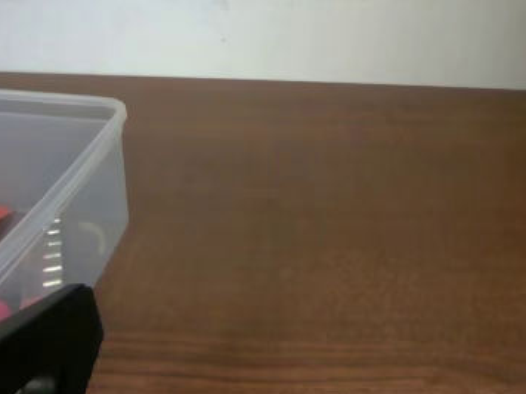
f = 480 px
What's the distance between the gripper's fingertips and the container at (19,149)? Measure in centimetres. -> 34.0
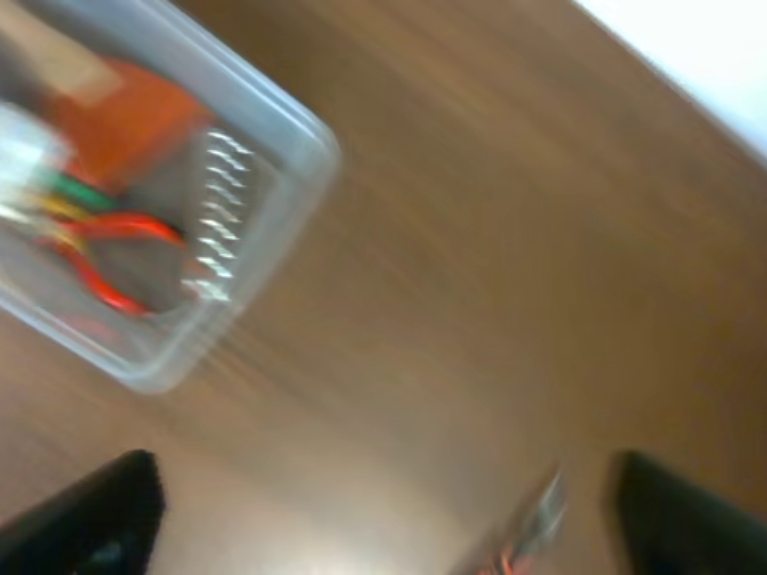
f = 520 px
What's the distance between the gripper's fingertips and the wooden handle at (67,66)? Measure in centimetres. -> 38.8
